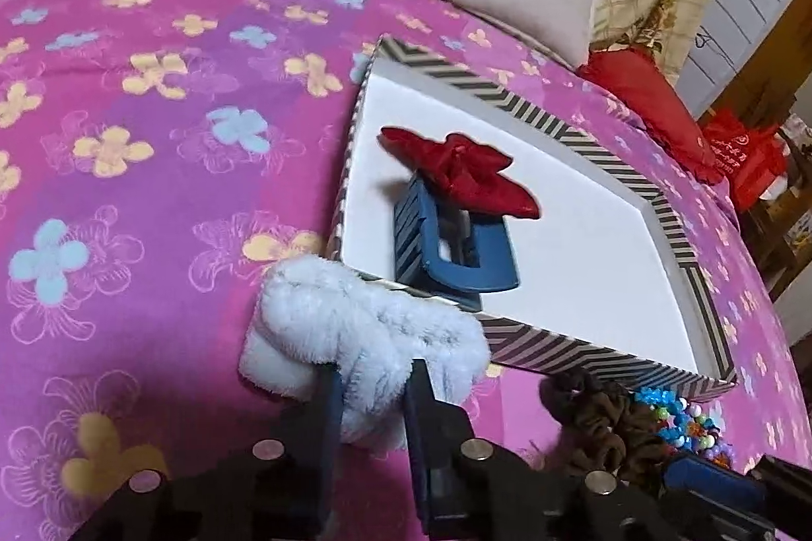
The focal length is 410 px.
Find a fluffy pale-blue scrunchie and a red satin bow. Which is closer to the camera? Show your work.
Fluffy pale-blue scrunchie: at (369, 329), depth ≈ 11.5 cm
Red satin bow: at (461, 171), depth ≈ 18.3 cm
Comparison: 11.5 < 18.3
Closer to the camera: fluffy pale-blue scrunchie
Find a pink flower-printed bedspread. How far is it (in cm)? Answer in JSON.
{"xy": [65, 101], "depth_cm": 17.3}
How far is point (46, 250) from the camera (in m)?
0.130
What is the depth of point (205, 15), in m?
0.278
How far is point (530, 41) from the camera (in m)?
0.763
